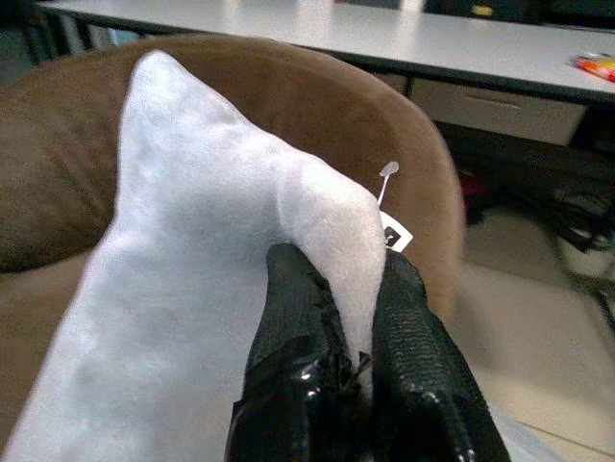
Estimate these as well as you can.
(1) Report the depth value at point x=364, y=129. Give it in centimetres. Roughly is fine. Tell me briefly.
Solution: It's about 60 centimetres away.
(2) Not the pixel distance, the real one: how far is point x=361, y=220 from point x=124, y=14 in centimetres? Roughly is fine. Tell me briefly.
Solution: The distance is about 107 centimetres.
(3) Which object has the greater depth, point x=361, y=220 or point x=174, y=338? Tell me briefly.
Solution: Point x=174, y=338 is further away.
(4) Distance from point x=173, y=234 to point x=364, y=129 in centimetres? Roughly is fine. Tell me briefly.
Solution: Just about 52 centimetres.
